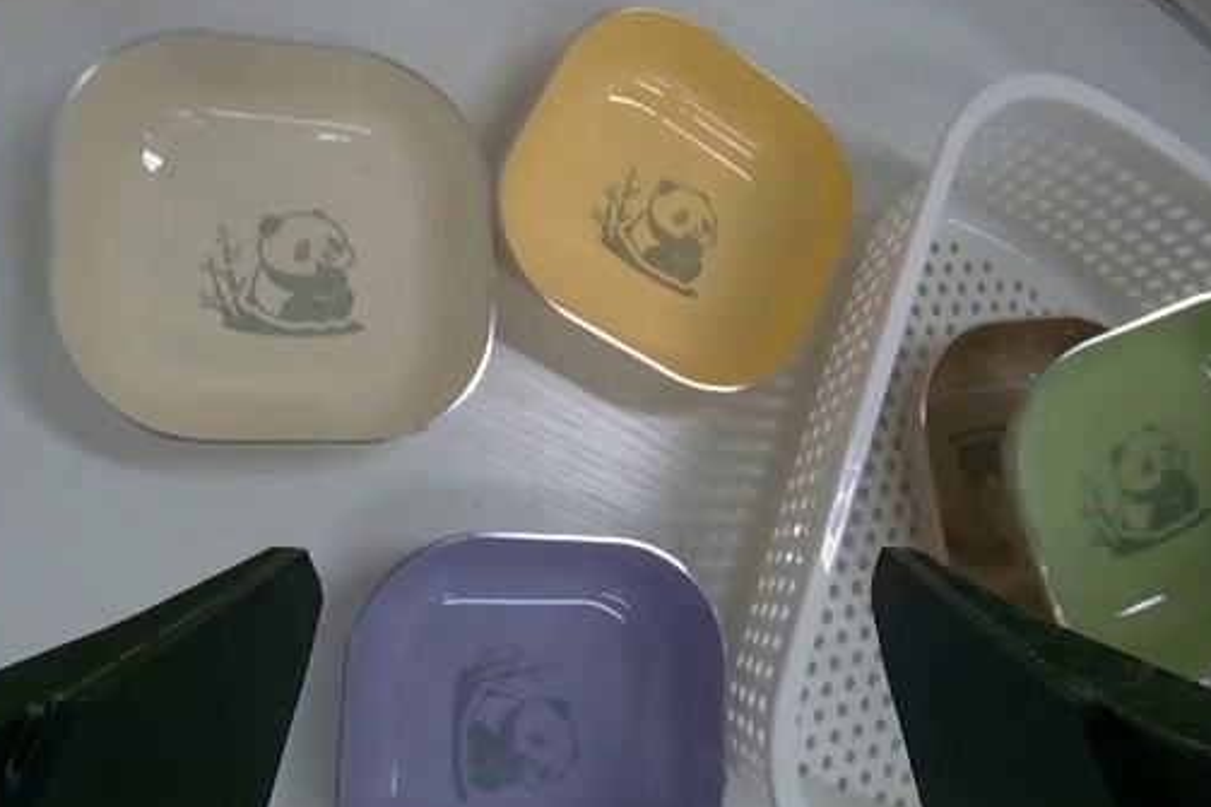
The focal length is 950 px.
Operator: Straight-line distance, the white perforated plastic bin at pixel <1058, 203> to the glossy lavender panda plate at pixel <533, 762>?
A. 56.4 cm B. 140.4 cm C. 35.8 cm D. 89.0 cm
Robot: C
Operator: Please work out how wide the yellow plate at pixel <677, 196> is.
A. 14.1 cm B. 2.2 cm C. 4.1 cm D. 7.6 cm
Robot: A
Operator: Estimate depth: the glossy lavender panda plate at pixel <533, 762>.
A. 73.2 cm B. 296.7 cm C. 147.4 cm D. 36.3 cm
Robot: D
